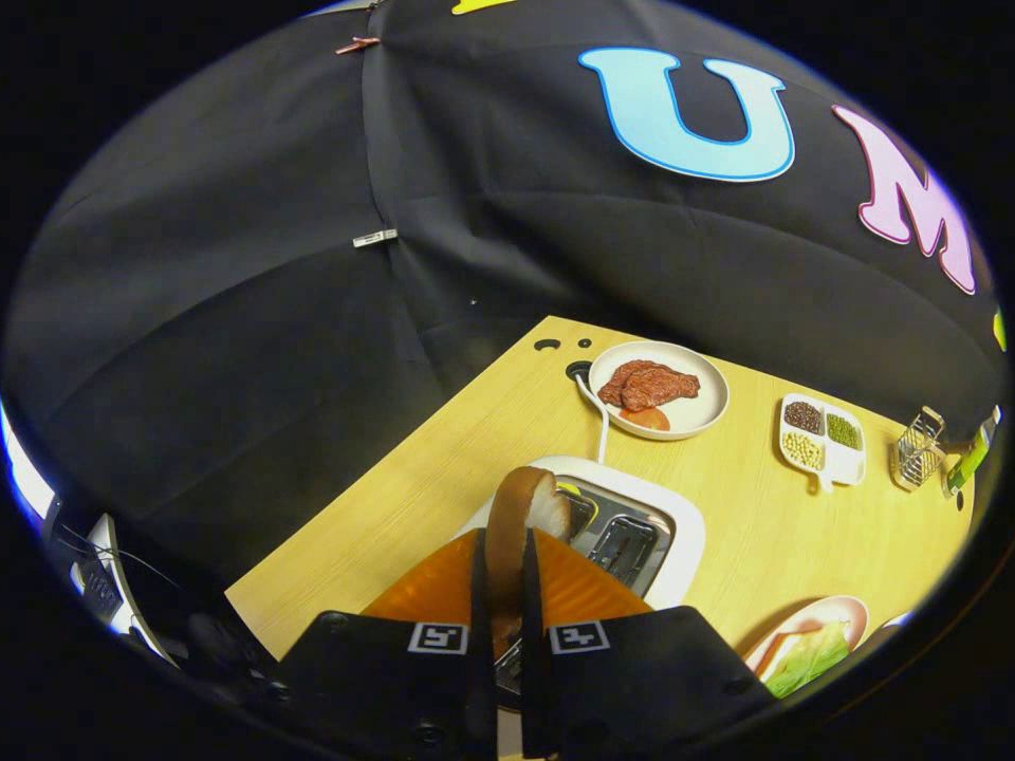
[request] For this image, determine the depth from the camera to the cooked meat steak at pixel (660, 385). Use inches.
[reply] 18.3
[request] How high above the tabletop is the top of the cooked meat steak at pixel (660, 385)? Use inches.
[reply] 1.3
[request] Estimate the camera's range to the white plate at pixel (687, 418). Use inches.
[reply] 17.1
